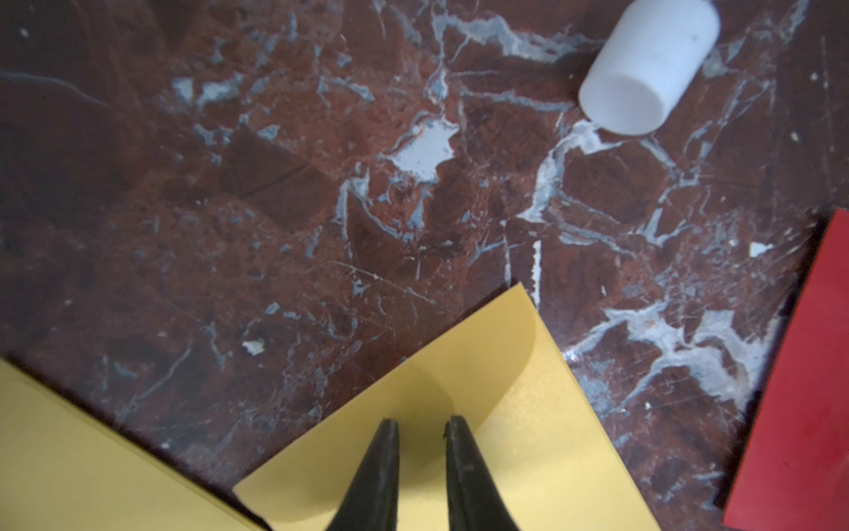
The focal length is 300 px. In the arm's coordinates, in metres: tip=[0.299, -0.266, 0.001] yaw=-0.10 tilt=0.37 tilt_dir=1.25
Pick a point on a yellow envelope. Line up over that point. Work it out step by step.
Yellow envelope: pixel (483, 414)
Spot straight below the gripper: (422, 427)
Offset right in the image ~ 0.020 m
Offset up in the image ~ 0.003 m
Image right, in the arm's axes = (cos(yaw), sin(yaw)) = (cos(-0.10), sin(-0.10)) = (0.995, -0.100)
Image up, in the arm's axes = (-sin(yaw), cos(yaw)) = (0.100, 0.995)
Move = offset right * image right + offset up * image up = 0.020 * (0.995, -0.100) + 0.003 * (0.100, 0.995) = (0.020, 0.001) m
New position = tip + move = (0.299, -0.266) + (0.020, 0.001) = (0.319, -0.265) m
Distance to move = sqrt(0.020**2 + 0.001**2) = 0.02002 m
Lined up before moving (within 0.02 m)? 0.02002 >= 0.02, so no
